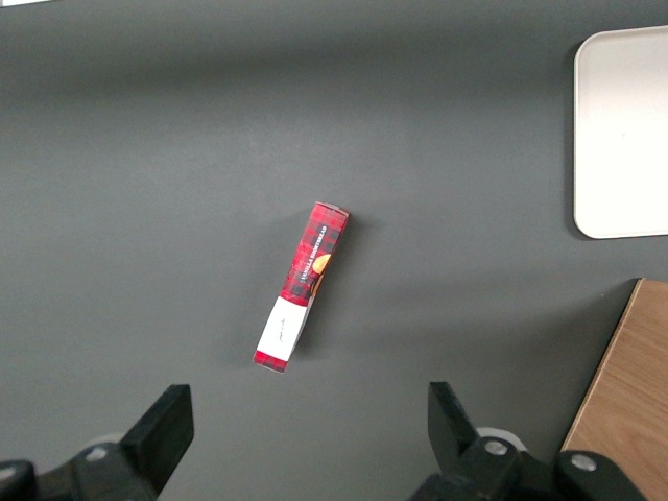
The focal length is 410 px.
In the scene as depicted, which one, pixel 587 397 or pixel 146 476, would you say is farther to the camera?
pixel 587 397

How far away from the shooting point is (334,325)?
56.5 centimetres

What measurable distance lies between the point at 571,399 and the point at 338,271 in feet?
1.233

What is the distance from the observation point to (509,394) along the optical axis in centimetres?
57.3

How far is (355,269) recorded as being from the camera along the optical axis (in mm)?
553

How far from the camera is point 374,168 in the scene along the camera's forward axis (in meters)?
0.533

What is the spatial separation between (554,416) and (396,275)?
0.309 meters

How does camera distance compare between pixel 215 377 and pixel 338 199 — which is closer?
pixel 338 199

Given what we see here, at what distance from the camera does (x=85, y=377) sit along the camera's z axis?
59.0 centimetres

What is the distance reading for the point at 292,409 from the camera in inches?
23.02

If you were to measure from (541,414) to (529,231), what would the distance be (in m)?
0.266

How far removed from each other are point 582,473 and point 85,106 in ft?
2.111

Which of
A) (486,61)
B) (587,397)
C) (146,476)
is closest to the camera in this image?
(146,476)

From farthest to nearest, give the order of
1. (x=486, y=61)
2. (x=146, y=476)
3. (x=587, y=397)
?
(x=587, y=397) → (x=486, y=61) → (x=146, y=476)

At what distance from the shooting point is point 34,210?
55.8 centimetres

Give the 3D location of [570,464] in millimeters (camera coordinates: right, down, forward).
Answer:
(53, 47, 91)

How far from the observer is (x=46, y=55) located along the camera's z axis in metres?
0.529

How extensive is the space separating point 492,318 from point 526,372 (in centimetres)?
9.4

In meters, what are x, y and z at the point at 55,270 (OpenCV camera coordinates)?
(-0.397, 0.021, 0.568)

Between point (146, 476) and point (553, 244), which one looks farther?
point (553, 244)

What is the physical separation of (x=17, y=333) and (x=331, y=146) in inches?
20.63

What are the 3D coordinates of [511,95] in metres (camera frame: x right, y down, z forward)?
(0.224, -0.205, 0.515)

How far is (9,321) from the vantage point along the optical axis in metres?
0.579
